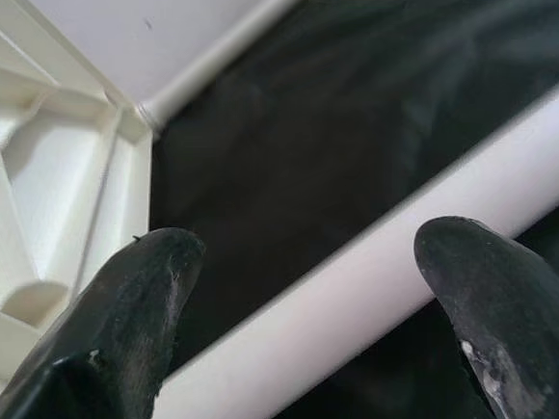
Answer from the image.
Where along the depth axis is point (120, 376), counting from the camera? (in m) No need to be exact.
Close to 0.06 meters.
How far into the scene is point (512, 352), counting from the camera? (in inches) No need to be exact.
Estimated at 3 inches.
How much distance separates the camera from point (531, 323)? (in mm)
Somewhere near 63 millimeters.
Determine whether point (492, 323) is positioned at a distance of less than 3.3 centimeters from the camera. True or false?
false
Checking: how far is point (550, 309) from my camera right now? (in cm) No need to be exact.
Approximately 6 centimeters.
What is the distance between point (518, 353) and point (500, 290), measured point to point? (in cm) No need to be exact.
They're about 1 centimeter apart.
